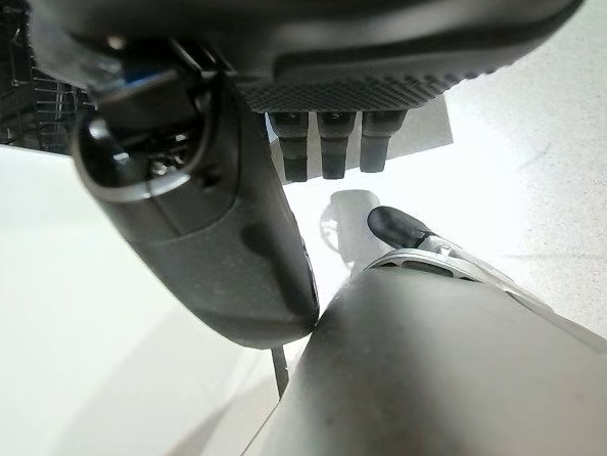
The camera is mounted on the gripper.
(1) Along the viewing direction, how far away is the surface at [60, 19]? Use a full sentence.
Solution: The distance between the lens and the surface at [60, 19] is 4.1 cm.
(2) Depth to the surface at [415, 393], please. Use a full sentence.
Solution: From the lens, the surface at [415, 393] is about 6.3 cm away.
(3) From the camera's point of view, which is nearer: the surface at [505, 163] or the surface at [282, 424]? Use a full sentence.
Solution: Checking the surface at [505, 163] against the surface at [282, 424], the one with less depth is the surface at [282, 424].
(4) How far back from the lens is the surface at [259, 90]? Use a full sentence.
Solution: Measured from the camera, the surface at [259, 90] is 6.3 cm away.
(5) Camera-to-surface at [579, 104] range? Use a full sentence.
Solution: The surface at [579, 104] sits 54.8 cm from the camera.
